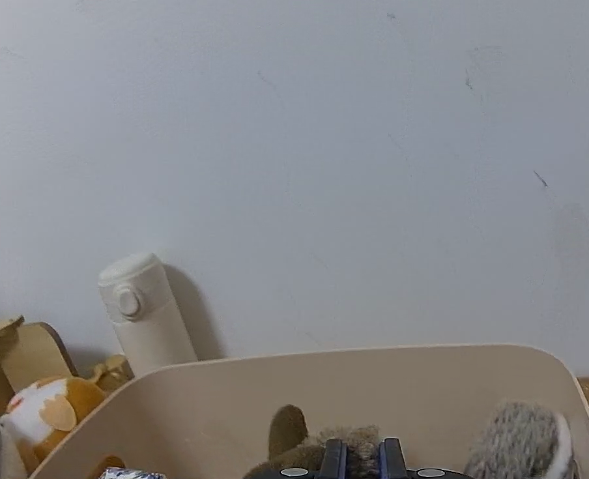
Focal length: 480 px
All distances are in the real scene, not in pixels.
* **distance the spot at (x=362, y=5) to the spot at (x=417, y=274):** 22 centimeters
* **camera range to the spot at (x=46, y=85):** 45 centimeters
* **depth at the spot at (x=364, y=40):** 35 centimeters
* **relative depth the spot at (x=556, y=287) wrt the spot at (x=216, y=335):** -12 centimeters
